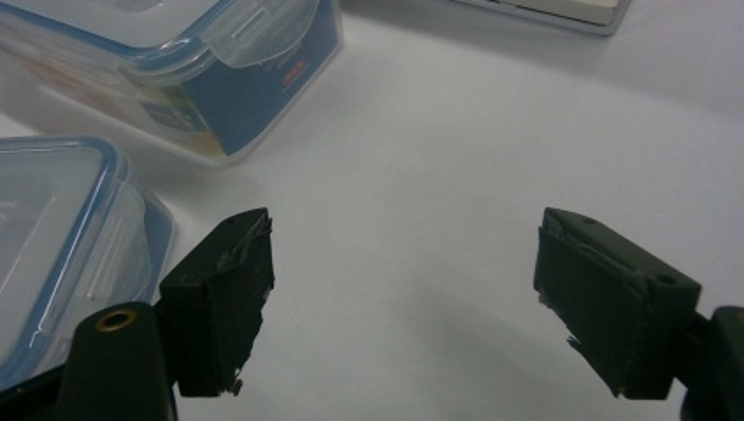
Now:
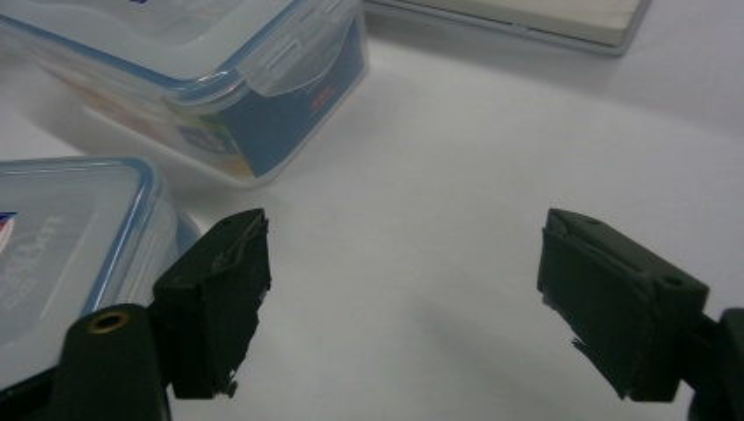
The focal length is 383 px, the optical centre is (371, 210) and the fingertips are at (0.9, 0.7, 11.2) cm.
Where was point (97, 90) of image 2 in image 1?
[50, 63]
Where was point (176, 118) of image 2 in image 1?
[137, 92]
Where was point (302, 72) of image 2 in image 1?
[271, 43]
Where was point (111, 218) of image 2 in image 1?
[70, 202]
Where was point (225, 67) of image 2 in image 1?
[187, 35]
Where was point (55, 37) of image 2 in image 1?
out of view
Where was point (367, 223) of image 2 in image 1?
[347, 206]
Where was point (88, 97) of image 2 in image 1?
[43, 73]
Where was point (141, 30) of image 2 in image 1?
out of view
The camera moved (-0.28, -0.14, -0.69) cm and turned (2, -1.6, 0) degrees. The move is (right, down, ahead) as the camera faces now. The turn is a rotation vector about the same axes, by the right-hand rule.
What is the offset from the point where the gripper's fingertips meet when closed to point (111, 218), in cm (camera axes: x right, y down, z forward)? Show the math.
In image 1: (70, 202)
Lens distortion: small
With the camera's turn undone = (70, 202) rotated by (-2, 1.6, 0) degrees = (87, 215)
Disparity in x = 87 − 111 = -24 px
Pixels from centre = 87 − 371 = -284 px
Depth = (focal length × move right − pixels from centre × move ahead) ÷ disparity = (383 × (-0.28) − (-284) × (-0.69)) ÷ (-24) = (-107.24 − 195.96) ÷ (-24) = -303.2 ÷ (-24) = 12.6 cm
Right of the camera = (x − centre x) × depth ÷ focal length = (111 − 371) × 12.6 ÷ 383 = -8.6 cm
Down from the camera = (y − centre y) × depth ÷ focal length = (218 − 210) × 12.6 ÷ 383 = 0.3 cm
From the fingertips = (right, down, depth) − fingertips = (-8.6, 0.3, 12.6) − (0.9, 0.7, 11.2) = (-9.5, -0.4, 1.4) cm
Between the fingers? no
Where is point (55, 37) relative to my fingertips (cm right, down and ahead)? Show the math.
In image 1: out of view, so can't triangulate
Estimated depth ≈ 17.1 cm
Right of the camera ≈ -14.3 cm
Down from the camera ≈ -7.8 cm
From the fingertips = (right, down, depth) − fingertips = (-14.3, -7.8, 17.1) − (0.9, 0.7, 11.2) = (-15.2, -8.5, 5.9) cm
Between the fingers? no
